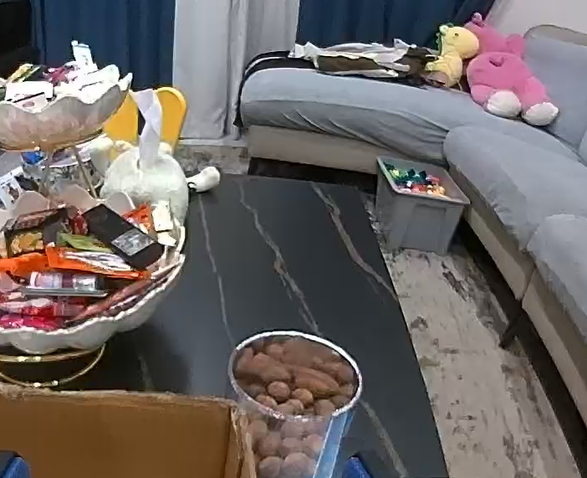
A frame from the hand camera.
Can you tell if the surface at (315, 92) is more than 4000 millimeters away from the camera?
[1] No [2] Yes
[1] No
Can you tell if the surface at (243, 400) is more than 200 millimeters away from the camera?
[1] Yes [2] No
[1] Yes
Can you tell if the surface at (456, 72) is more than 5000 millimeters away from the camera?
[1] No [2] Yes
[1] No
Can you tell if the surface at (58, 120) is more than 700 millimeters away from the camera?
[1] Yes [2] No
[2] No
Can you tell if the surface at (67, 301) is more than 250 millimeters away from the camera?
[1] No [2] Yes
[2] Yes
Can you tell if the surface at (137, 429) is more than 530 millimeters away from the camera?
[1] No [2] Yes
[1] No
